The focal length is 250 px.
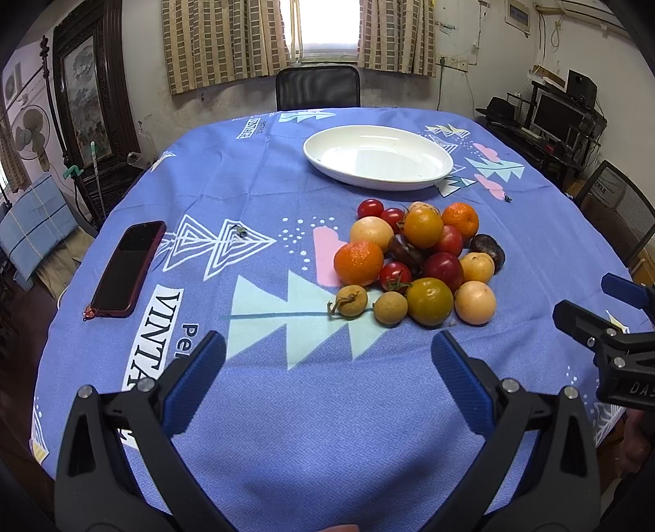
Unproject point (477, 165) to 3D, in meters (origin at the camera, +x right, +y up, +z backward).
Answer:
(0.317, 0.199, -0.433)

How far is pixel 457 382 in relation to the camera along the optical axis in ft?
0.259

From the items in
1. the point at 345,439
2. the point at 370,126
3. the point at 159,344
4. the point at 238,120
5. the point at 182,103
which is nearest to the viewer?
the point at 345,439

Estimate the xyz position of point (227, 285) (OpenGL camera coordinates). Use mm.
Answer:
(-99, -26, -234)

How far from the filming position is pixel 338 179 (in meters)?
0.341

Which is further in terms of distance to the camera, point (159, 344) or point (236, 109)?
point (236, 109)

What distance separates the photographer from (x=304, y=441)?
0.454 feet

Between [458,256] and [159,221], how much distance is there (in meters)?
0.404

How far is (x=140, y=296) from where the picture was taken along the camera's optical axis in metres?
0.219

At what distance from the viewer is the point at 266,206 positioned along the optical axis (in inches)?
12.93

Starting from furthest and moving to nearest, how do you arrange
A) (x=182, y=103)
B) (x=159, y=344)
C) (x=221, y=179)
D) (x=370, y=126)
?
(x=182, y=103) → (x=370, y=126) → (x=221, y=179) → (x=159, y=344)

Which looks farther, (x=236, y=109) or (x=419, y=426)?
(x=236, y=109)

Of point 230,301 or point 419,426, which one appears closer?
point 419,426

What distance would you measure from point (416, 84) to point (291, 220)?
1.526 m

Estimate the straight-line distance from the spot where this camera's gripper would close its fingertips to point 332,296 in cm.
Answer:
9.6

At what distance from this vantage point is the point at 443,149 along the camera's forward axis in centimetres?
39.6

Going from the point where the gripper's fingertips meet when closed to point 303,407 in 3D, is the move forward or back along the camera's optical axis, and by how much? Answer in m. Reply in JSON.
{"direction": "forward", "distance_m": 0.027}

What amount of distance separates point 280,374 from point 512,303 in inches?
9.37

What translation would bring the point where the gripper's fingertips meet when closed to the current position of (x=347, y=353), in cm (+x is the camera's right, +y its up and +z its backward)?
(1.6, -3.9, -5.6)

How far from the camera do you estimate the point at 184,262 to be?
0.252 metres

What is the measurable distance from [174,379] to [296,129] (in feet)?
1.958

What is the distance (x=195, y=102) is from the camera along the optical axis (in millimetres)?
1147

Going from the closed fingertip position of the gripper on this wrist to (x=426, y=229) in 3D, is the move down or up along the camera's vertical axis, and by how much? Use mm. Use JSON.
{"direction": "up", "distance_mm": 62}

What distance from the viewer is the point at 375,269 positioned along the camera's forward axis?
0.715ft

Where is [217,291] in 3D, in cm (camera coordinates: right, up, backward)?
(-10.7, -3.1, -22.8)

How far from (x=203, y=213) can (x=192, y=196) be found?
0.208ft

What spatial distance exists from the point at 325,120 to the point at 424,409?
65.1 centimetres
